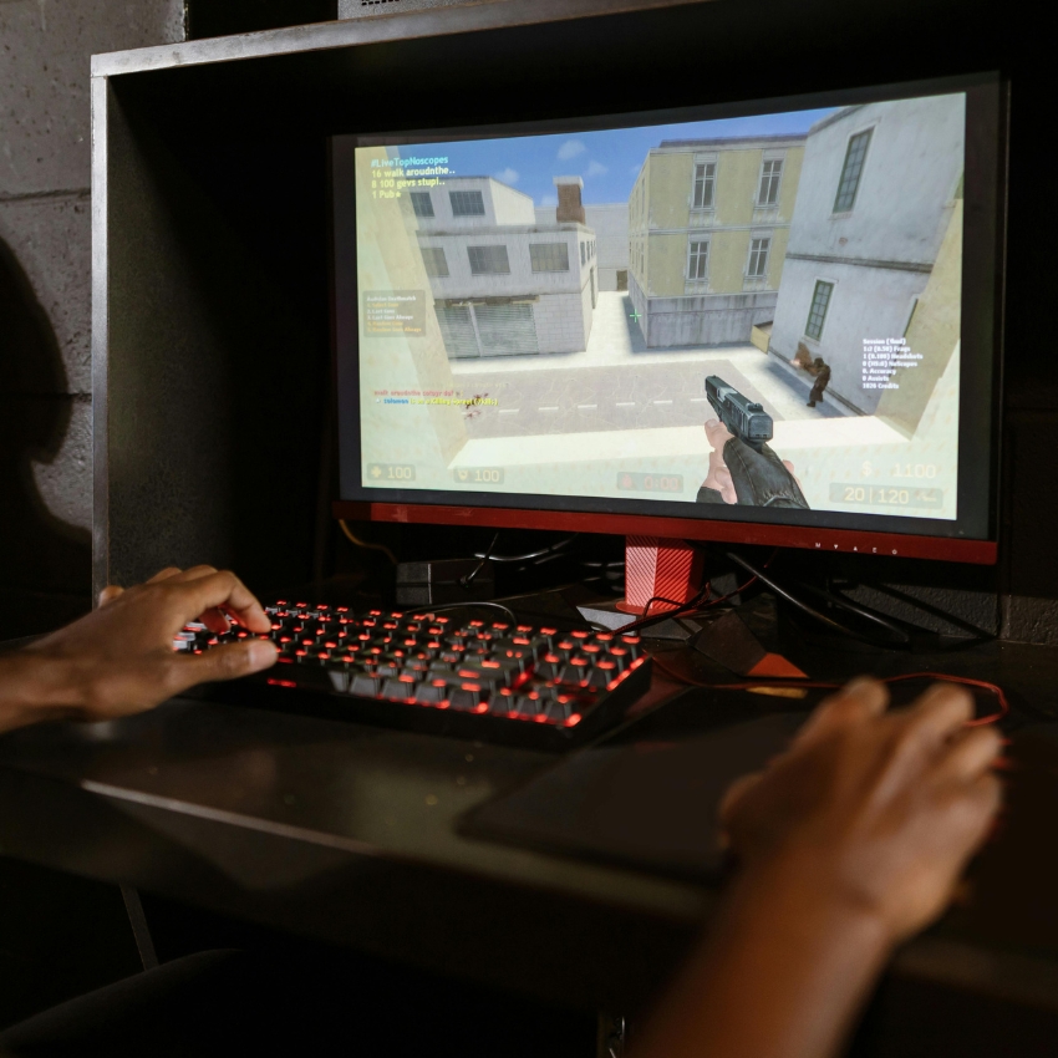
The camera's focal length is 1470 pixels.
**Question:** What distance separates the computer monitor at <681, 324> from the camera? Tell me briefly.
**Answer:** Approximately 1147 mm.

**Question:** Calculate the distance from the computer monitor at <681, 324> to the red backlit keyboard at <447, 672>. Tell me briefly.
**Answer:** 368 mm

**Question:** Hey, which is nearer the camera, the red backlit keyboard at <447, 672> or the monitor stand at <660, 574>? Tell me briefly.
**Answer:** The red backlit keyboard.

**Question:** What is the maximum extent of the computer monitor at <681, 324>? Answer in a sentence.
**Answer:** It measures roughly 517 mm.

